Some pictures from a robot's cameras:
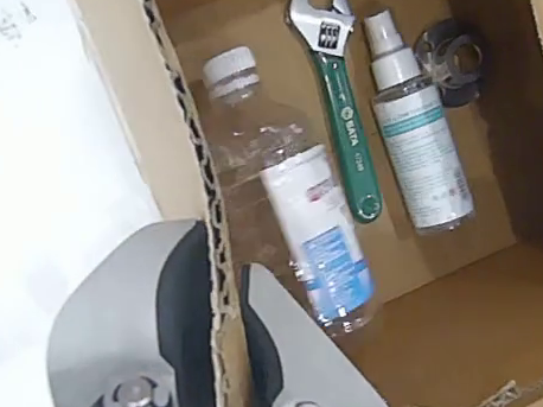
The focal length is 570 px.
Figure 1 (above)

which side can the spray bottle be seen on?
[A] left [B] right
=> [B] right
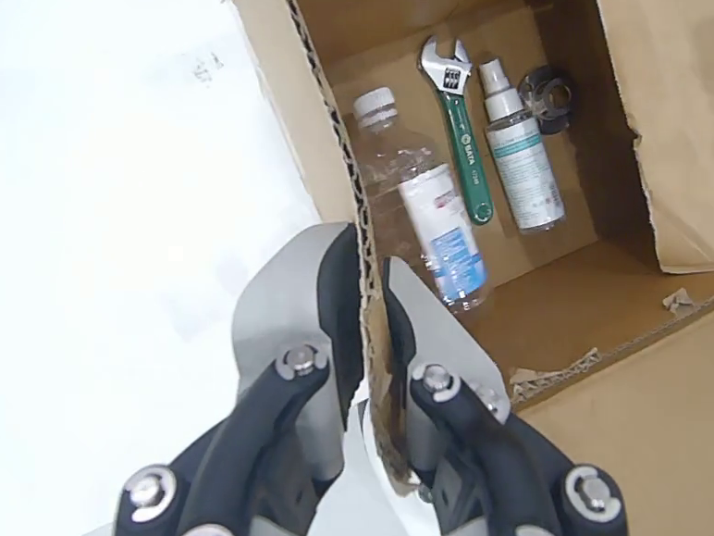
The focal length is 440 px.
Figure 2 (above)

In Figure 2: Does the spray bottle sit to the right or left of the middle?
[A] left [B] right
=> [B] right
